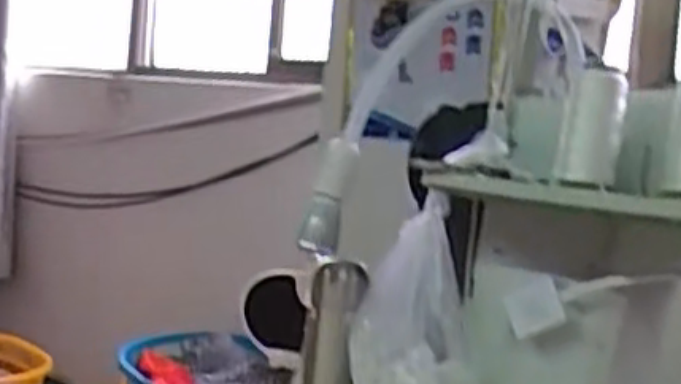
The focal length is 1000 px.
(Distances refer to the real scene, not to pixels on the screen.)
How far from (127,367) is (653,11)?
1.675 m

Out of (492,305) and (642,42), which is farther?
(642,42)

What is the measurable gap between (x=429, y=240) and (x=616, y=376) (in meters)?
0.209

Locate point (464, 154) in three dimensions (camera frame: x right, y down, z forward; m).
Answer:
(0.114, -0.035, 0.928)

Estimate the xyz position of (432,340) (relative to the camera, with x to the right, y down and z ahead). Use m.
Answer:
(0.084, 0.136, 0.928)

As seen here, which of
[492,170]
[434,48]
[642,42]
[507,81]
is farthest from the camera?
[642,42]

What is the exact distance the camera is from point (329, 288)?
1.057 metres

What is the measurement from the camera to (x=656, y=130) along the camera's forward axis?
844 mm

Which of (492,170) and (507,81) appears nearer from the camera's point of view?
(492,170)

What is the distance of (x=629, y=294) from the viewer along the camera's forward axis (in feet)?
2.933

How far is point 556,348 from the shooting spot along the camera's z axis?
0.930 metres

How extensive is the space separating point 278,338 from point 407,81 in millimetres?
706

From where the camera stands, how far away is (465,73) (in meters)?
2.161

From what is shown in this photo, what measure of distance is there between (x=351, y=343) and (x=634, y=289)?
0.282 meters

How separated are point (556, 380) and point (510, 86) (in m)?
0.290

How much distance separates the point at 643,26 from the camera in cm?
269.5

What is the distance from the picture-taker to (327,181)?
3.346ft

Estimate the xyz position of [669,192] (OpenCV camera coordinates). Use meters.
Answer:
(0.251, 0.000, 0.782)

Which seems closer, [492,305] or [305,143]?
[492,305]

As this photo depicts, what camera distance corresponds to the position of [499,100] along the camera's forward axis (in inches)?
37.75

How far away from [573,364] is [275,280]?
4.902 feet

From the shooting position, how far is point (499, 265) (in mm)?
976

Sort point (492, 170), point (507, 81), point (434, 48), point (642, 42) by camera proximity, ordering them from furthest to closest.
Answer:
point (642, 42)
point (434, 48)
point (507, 81)
point (492, 170)
